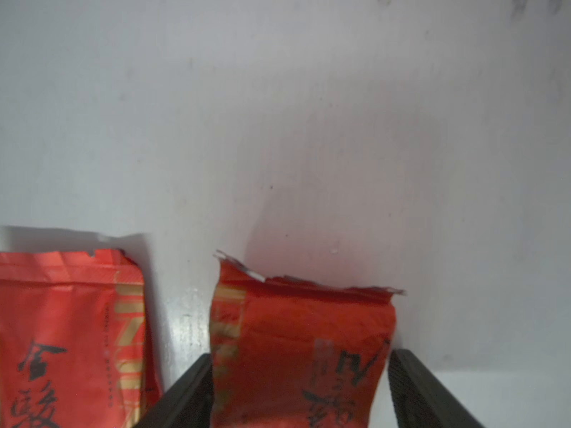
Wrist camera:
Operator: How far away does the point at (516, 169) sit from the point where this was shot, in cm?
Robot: 8.6
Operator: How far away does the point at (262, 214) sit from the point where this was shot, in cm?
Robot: 8.8
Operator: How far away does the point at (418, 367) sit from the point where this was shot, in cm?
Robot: 7.9
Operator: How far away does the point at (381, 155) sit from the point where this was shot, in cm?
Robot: 8.5
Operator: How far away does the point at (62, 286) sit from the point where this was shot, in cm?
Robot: 8.5
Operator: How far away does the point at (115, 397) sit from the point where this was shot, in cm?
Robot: 8.7
